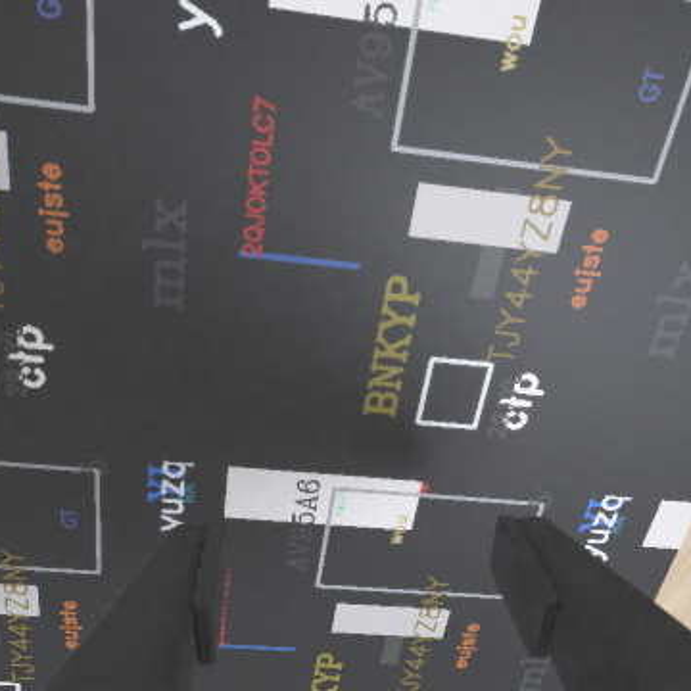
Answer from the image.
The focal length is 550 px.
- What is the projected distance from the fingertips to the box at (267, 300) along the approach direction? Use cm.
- 1.9 cm forward.
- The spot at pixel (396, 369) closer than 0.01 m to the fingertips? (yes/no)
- no
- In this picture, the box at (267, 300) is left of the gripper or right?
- From what I can see, left.
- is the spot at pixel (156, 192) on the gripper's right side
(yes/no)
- no
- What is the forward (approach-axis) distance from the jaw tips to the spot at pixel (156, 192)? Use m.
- 0.019 m ahead.
